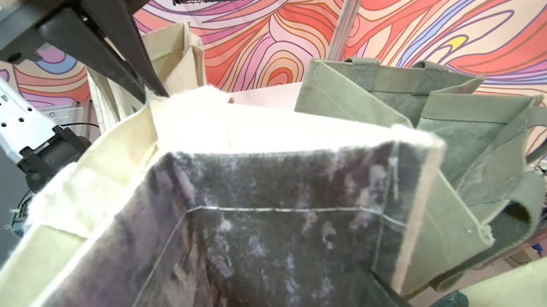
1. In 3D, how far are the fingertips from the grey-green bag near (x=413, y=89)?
around 0.353 m
